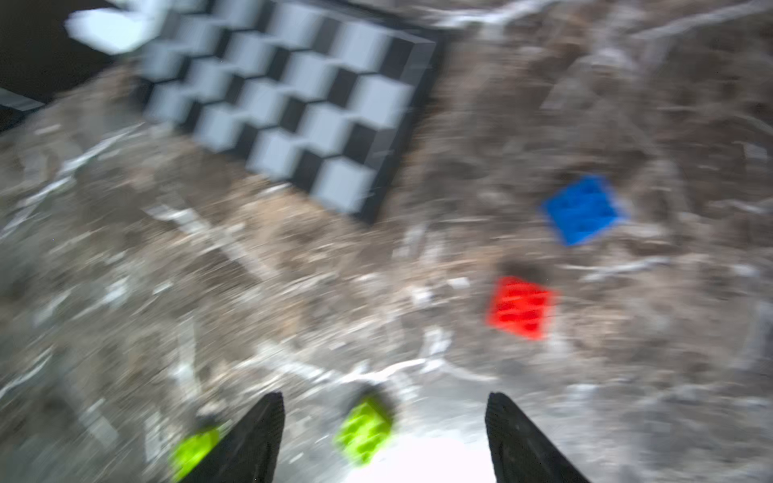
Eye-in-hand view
Prompt: Measuring how far the red lego brick near (521, 300) is from the small lime brick near (363, 435), with the tape's end hooked on the red lego brick near (521, 300), which way does the tape run across the photo: right or left?
Options: left | right
Response: left

Prompt: Compared with the left side of the image, does the right side show less or more of the red lego brick near (521, 300)?
Options: less | more
Response: more

Prompt: After swapping the positions of the small lime brick near (363, 435) and the blue brick near (581, 210) in an editor, which side of the small lime brick near (363, 435) is the blue brick near (581, 210) on, right or left?
Options: right | left
Response: left

Prompt: In OpenGL-style texture coordinates with v = 0 at the bottom of the image, which has the smaller v, the red lego brick near (521, 300) or the blue brick near (581, 210)?
Options: the blue brick | the red lego brick
Response: the red lego brick

Prompt: If a printer prints this photo starting from its top edge, which of the blue brick near (581, 210) or the red lego brick near (521, 300) gets printed first?
Options: the red lego brick | the blue brick
Response: the blue brick

